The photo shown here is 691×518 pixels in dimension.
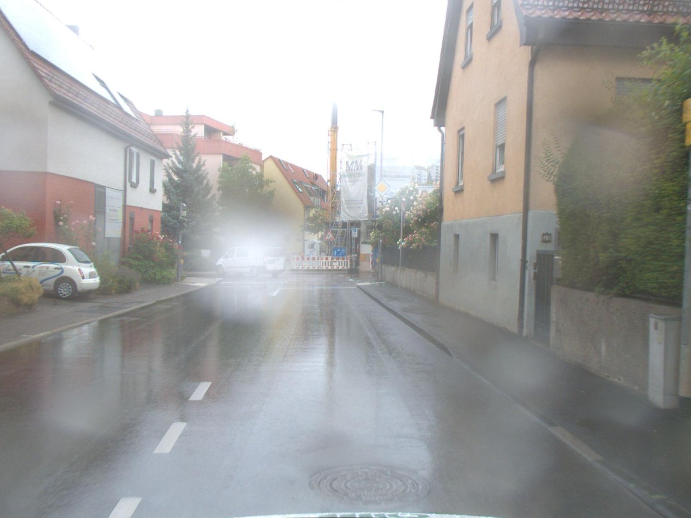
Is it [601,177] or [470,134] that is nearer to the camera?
[601,177]

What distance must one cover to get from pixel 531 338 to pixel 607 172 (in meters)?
4.09

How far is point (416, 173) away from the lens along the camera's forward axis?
4892 cm

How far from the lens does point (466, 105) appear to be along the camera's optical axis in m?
16.9

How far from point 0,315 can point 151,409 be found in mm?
9316

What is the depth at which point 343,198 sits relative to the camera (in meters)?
51.7

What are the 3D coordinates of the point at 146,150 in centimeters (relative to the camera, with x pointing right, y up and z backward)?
(-987, 512, -3449)

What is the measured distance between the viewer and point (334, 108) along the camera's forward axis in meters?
58.6

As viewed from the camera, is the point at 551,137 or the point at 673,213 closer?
the point at 673,213

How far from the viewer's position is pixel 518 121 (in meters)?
12.7

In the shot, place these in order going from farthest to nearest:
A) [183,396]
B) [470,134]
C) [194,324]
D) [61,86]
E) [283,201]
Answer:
[283,201]
[194,324]
[61,86]
[470,134]
[183,396]

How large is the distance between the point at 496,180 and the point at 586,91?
9.47 ft

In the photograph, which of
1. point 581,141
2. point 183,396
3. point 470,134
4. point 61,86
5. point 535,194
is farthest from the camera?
point 61,86

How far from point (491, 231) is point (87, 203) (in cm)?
1733

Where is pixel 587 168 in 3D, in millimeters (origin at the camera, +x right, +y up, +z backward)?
(3001, 1072, -8677)

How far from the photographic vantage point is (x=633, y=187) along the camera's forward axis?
24.5ft

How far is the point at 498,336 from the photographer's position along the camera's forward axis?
12.0 m

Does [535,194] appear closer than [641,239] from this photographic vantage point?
No

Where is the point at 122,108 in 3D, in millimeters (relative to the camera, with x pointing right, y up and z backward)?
(-10648, 6869, -33129)

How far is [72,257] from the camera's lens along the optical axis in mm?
20337

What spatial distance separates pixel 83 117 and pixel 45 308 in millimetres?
10360

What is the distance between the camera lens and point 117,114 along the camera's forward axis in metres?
31.3

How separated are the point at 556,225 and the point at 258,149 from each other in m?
61.2
